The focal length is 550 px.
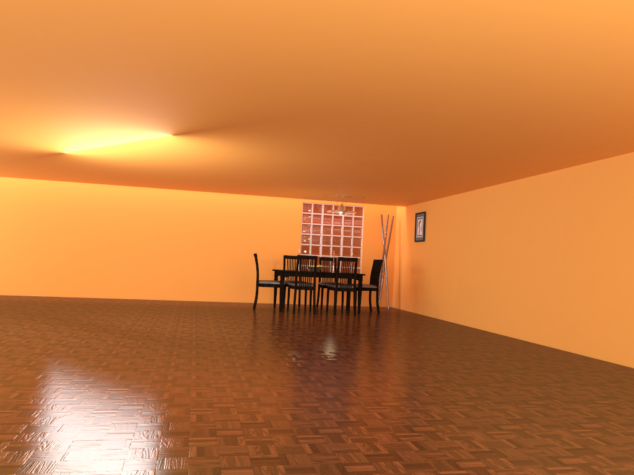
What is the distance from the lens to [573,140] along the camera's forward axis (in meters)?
4.13

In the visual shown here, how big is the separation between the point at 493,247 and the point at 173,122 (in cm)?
397

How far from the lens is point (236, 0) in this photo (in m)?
2.16

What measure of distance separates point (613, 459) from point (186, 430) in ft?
5.50

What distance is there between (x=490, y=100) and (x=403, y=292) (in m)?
6.05

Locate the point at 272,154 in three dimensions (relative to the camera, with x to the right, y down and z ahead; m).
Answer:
(-0.43, -0.79, 5.25)

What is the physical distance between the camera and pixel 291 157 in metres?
5.33

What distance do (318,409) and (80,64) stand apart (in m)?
2.21

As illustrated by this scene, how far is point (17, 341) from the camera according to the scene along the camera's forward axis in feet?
13.6

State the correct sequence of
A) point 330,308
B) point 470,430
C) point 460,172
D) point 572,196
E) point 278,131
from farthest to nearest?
1. point 330,308
2. point 460,172
3. point 572,196
4. point 278,131
5. point 470,430

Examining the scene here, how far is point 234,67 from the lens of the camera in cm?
290

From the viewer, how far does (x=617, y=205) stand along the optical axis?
4.55 m

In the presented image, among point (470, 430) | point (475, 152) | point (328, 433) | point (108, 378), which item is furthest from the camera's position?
point (475, 152)

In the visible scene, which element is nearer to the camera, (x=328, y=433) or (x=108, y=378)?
(x=328, y=433)

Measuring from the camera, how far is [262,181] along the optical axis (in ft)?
23.1

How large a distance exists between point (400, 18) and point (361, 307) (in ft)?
23.5

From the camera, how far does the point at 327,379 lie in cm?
333

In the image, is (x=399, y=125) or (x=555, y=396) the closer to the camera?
(x=555, y=396)

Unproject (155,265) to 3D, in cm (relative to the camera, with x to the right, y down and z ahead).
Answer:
(-255, 44, 866)

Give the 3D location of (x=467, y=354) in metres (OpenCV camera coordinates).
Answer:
(1.26, 0.98, 4.60)

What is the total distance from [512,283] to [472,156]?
1814 millimetres

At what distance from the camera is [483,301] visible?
21.4 feet

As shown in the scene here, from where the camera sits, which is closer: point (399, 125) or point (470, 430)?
point (470, 430)
